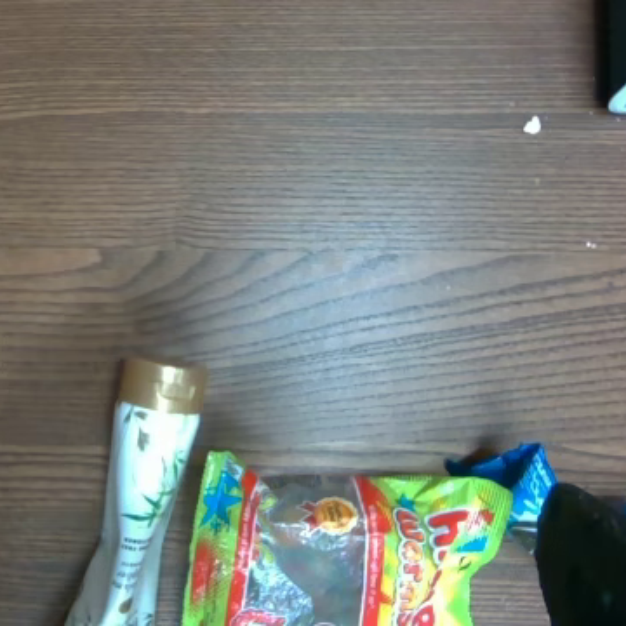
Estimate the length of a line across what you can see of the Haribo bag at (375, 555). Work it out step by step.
True size ≈ 16.2 cm
Edges: (193, 537), (480, 566)
Size in pixels = sqrt((480 - 193)^2 + (566 - 537)^2) = 288 px
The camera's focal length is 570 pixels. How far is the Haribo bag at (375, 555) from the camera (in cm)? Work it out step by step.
Distance = focal length * true size / size in pixels = 570 * 16.2 / 288 = 32.1 cm
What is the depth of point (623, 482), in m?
0.350
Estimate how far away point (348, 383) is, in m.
0.353
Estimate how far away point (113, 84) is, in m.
0.363
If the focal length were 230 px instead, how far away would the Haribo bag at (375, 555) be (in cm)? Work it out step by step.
Distance = focal length * true size / size in pixels = 230 * 16.2 / 288 = 12.9 cm
